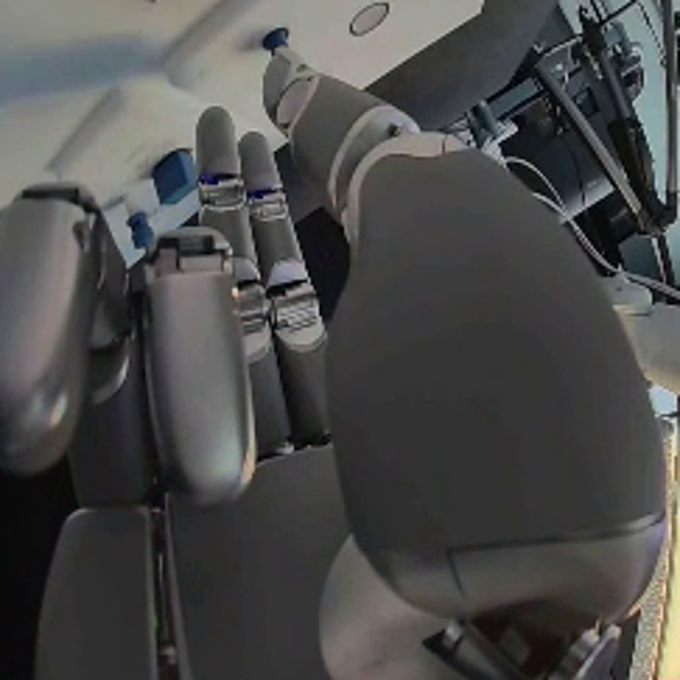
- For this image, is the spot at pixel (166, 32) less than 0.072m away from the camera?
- No.
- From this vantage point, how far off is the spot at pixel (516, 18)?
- 0.271m.
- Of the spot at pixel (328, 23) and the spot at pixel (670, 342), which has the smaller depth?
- The spot at pixel (328, 23).
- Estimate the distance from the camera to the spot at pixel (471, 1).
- 0.196m.
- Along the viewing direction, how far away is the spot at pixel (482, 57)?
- 0.334m.
